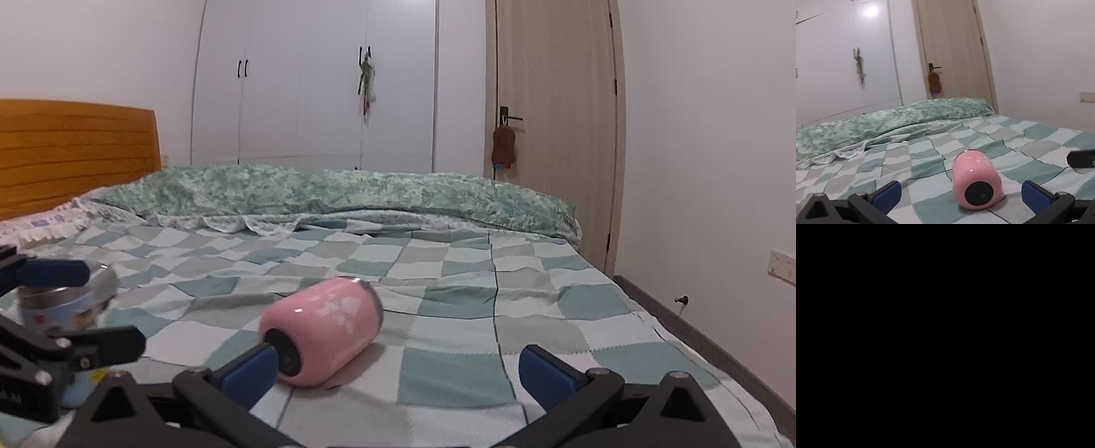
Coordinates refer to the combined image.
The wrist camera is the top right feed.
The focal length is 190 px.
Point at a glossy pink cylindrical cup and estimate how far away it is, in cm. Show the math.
Location: (975, 184)
Edges: (953, 193), (994, 168)
Size in pixels = √((994 − 953)² + (193 − 168)²) = 48 px
True size ≈ 7.8 cm
Distance from the camera = focal length × true size ÷ size in pixels = 190 × 7.8 ÷ 48 = 30.9 cm
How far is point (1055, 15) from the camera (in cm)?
132.0
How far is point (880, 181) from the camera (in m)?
0.447
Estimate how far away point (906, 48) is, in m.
2.008
